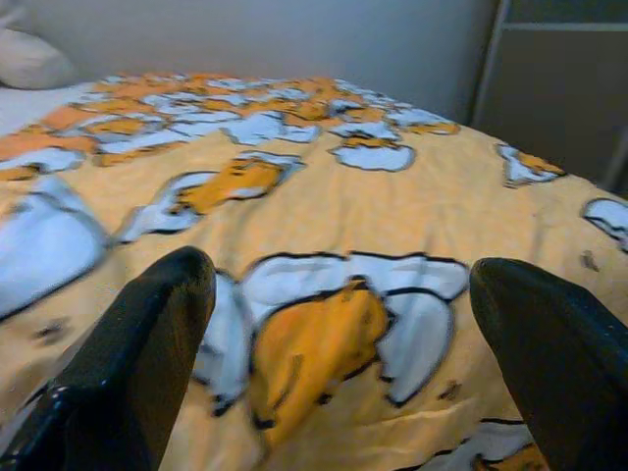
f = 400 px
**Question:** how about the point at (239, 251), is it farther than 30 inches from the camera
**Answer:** No.

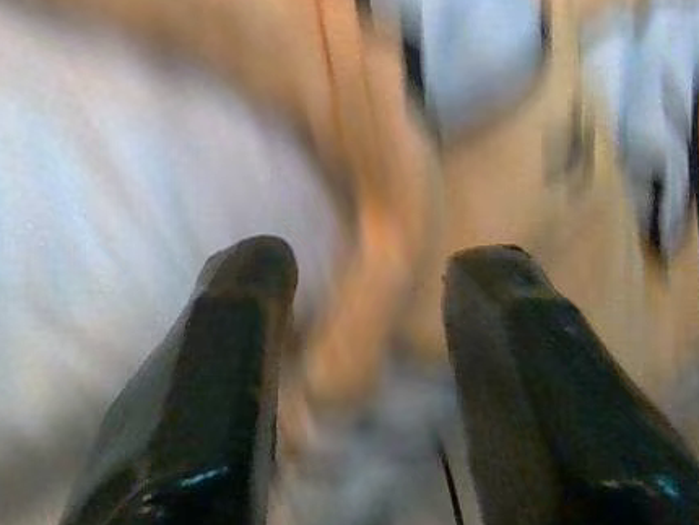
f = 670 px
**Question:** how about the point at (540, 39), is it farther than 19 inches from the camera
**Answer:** No.

